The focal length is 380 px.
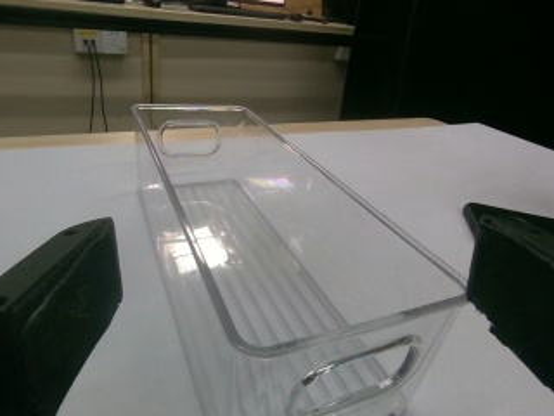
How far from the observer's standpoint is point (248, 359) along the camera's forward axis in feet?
0.357

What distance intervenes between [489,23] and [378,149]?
3.251 feet

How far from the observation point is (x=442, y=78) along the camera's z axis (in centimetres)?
136.4

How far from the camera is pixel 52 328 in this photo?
0.202ft

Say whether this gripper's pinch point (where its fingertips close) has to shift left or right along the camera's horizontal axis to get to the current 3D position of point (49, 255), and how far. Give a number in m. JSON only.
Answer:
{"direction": "left", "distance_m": 0.046}

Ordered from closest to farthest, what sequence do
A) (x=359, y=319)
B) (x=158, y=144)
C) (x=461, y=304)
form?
(x=461, y=304) → (x=359, y=319) → (x=158, y=144)

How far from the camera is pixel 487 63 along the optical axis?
120.7 cm

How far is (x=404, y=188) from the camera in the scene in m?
0.413

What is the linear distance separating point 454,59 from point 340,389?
1.398m

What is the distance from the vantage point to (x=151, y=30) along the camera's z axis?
1.029m

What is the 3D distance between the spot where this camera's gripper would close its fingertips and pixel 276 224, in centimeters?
18.7

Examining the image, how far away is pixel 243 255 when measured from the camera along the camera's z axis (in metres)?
0.268

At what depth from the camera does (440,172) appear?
1.526 ft

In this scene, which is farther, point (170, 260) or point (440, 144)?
point (440, 144)

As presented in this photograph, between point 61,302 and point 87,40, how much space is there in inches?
57.75

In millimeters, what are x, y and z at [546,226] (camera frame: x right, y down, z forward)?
(246, 17, 355)

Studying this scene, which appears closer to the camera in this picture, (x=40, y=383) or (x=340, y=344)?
(x=40, y=383)

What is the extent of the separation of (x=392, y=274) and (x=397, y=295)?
0.40 inches

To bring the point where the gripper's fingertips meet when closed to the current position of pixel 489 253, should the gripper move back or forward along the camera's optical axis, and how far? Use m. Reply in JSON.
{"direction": "back", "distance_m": 0.025}

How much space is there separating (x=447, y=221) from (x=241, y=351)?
0.305m

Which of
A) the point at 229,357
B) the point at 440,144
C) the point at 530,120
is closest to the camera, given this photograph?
the point at 229,357

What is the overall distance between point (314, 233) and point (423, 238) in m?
0.127

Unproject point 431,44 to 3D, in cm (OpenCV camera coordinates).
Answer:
(55.8, -59.1, 138.1)

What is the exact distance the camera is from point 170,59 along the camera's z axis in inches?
57.91

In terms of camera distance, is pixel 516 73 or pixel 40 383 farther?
pixel 516 73

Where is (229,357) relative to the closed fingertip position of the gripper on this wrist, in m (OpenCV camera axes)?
(-0.018, 0.039, 0.002)

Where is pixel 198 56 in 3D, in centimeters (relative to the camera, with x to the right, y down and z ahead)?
(-32.5, -62.2, 152.5)
